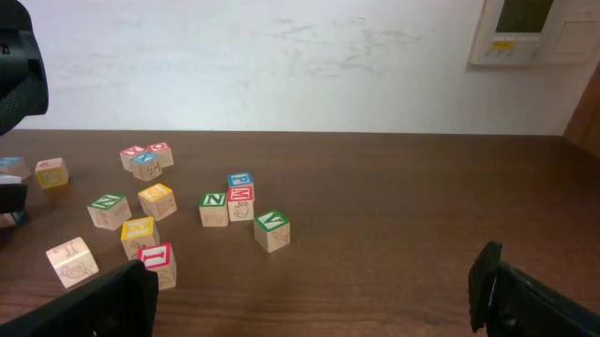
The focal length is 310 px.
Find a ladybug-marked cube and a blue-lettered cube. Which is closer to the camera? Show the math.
Ladybug-marked cube: at (109, 210), depth ≈ 34.7 cm
Blue-lettered cube: at (146, 168), depth ≈ 45.0 cm
Compare the depths: 34.7 < 45.0
Closer: ladybug-marked cube
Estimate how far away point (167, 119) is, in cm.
61.5
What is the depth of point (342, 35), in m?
0.541
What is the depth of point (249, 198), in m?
0.372
